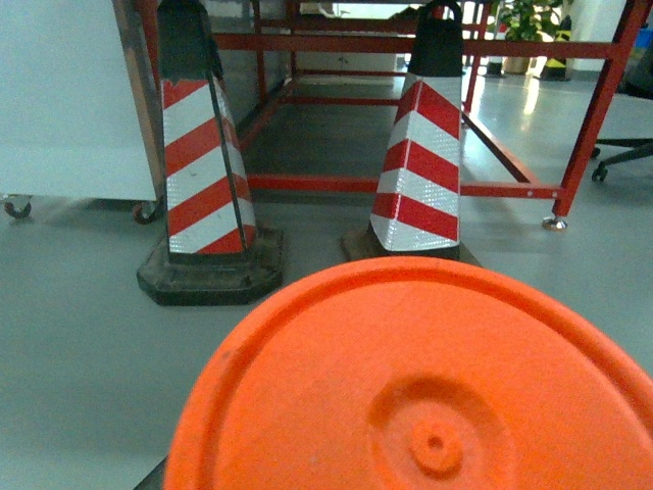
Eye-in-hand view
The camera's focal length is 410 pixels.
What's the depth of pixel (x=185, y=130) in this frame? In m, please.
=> 0.884 meters
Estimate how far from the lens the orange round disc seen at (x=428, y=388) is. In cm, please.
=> 9.0 centimeters
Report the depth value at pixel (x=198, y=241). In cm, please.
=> 98.9 centimeters
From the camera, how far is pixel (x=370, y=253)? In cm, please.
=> 114.7 centimeters
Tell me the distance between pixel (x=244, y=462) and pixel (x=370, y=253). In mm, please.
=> 1071 millimeters
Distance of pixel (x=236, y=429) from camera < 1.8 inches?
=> no
